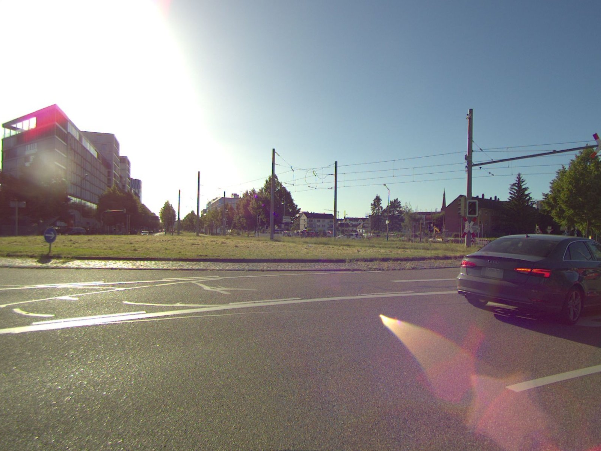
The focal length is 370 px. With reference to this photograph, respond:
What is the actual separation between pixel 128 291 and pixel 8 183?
6225cm

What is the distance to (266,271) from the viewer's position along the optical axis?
1085cm

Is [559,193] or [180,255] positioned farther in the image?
[559,193]

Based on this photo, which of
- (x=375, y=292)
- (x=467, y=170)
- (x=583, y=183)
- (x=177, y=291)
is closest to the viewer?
(x=177, y=291)

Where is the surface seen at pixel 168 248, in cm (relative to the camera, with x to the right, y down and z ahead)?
(-561, 93, 1561)

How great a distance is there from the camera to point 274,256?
13.9 meters

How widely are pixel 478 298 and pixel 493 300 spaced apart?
28 centimetres

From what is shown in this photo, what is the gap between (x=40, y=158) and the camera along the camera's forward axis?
57.8 m

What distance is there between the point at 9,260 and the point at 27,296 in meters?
6.49

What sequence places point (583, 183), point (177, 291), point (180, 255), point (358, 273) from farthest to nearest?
point (583, 183)
point (180, 255)
point (358, 273)
point (177, 291)

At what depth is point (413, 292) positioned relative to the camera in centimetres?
829

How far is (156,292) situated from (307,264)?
595 centimetres

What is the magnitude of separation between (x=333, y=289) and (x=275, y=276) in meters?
2.40

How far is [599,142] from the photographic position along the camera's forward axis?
19832 mm

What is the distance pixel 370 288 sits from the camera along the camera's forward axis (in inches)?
333

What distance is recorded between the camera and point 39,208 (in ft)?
181

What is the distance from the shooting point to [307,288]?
8.23 m

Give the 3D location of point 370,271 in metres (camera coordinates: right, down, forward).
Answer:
(2.21, 1.40, 11.66)

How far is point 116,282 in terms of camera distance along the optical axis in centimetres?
854

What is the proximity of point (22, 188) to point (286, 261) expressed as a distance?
192 feet

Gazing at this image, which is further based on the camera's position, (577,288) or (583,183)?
(583,183)

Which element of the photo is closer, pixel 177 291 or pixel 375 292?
pixel 177 291

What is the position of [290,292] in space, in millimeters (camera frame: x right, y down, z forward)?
(-218, 1348, 7740)
